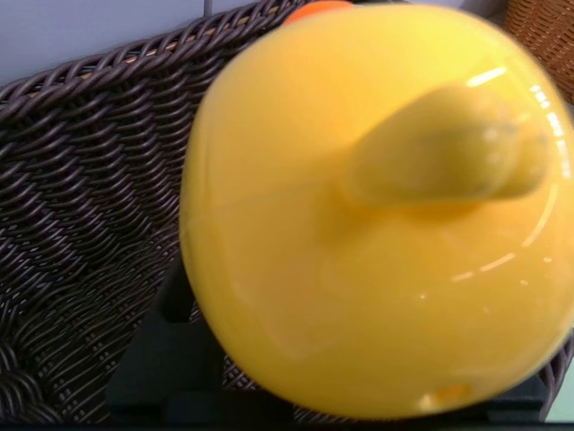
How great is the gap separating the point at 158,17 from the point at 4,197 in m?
0.099

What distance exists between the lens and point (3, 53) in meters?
0.130

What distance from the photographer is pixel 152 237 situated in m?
0.218

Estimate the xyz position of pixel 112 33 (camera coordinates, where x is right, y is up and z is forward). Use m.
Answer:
(-0.072, 0.075, 0.154)

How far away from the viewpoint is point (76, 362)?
17.4cm

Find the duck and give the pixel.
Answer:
(385, 227)

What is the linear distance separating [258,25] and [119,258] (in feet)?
0.464

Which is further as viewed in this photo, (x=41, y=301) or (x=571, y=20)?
(x=571, y=20)

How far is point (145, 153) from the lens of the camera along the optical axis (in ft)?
0.603

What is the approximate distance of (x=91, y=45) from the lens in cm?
15.2

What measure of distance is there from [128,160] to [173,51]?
5.4 centimetres

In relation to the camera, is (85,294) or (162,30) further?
(85,294)

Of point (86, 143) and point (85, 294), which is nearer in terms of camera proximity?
point (86, 143)

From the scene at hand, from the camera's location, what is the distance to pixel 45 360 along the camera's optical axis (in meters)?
0.171

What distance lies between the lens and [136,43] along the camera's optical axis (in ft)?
0.522

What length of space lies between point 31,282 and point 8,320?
1.9 centimetres

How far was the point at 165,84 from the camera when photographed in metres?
0.169

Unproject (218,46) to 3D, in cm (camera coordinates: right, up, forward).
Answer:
(-3.2, 7.9, 17.9)
